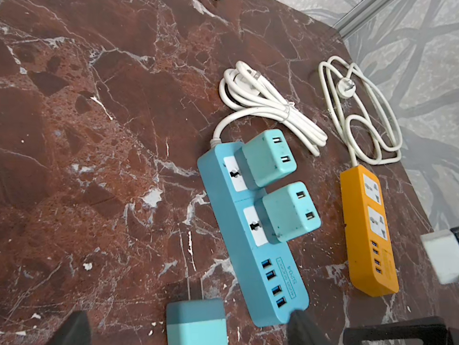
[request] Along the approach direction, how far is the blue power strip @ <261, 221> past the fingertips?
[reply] about 7.0 inches
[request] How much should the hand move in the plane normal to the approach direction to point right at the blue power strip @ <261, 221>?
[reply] 2.7 inches right, 4.3 inches down
